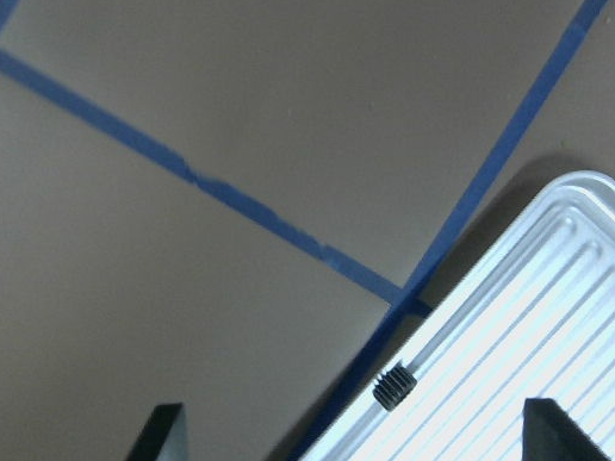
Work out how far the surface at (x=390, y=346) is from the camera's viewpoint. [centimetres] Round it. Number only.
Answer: 29
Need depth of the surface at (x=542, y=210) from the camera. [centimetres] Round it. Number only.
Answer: 28
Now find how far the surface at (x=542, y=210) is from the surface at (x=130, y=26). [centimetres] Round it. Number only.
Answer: 22
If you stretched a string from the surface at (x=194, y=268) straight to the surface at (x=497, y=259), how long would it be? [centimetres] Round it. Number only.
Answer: 15
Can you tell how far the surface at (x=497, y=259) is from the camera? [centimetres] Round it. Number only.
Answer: 29
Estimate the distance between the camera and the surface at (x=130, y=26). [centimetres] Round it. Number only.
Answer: 26
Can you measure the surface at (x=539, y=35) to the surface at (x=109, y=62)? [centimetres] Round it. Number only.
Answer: 21
